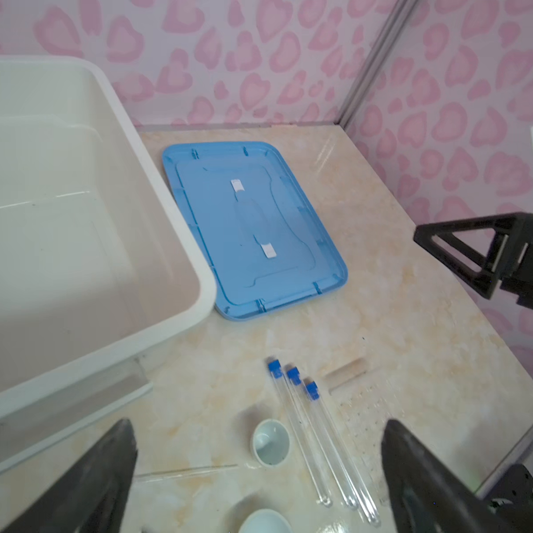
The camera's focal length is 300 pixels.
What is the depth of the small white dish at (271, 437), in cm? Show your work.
Real size ~ 4.7 cm
Edge pixels: (251, 443), (290, 443)
Apparent size = 290 - 251 = 39 px
Distance = focal length * real size / apparent size = 300 * 4.7 / 39 = 36.2 cm
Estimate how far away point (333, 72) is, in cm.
69.6
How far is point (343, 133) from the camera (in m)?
0.774
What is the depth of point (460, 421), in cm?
45.0
